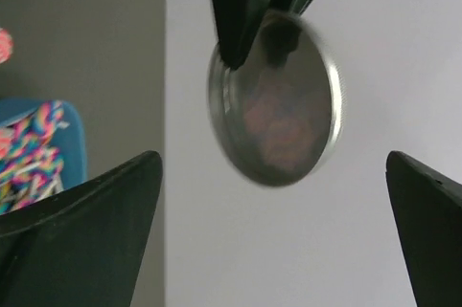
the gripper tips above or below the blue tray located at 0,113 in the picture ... below
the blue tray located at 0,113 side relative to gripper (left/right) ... left
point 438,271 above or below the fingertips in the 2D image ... below
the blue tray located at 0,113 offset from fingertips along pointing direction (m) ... 0.070
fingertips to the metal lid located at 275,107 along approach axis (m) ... 0.038
